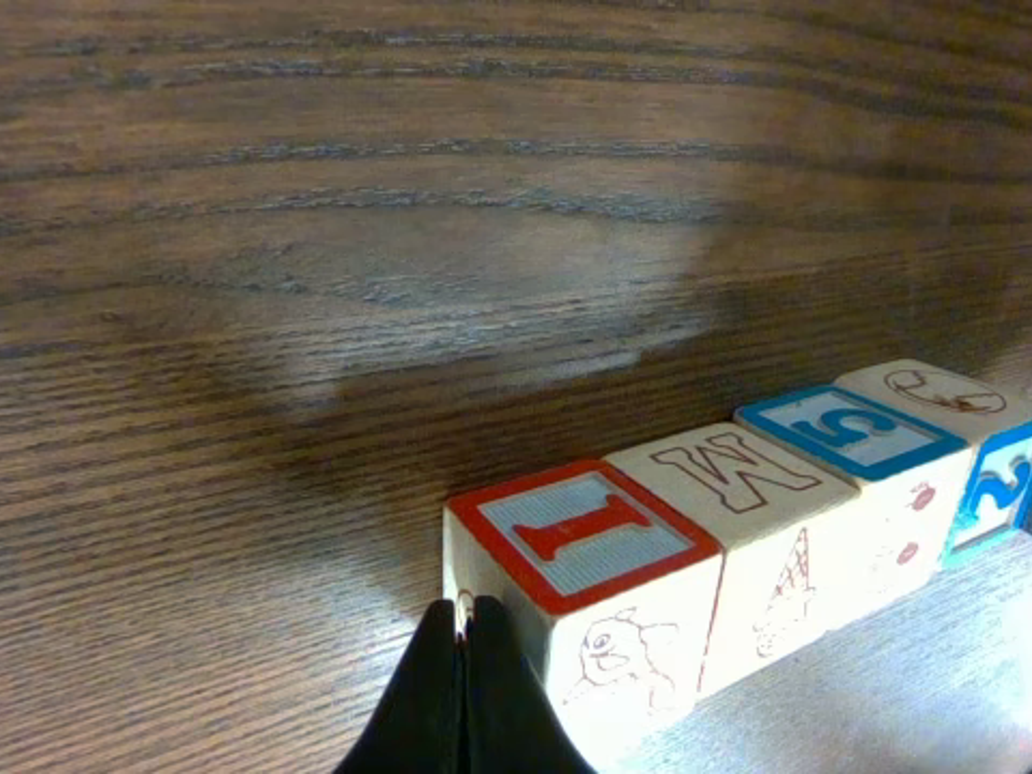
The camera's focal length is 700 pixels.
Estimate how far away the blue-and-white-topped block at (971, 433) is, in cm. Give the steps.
Actual size ≈ 3.7 cm
Edge pixels: (930, 365), (1023, 520)
Size in the image = sqrt((1023 - 930)^2 + (520 - 365)^2) = 181 px
Depth = focal length * actual size / size in the image = 700 * 3.7 / 181 = 14.3 cm
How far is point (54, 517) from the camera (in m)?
0.082
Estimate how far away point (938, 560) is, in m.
0.133
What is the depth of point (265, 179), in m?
0.080
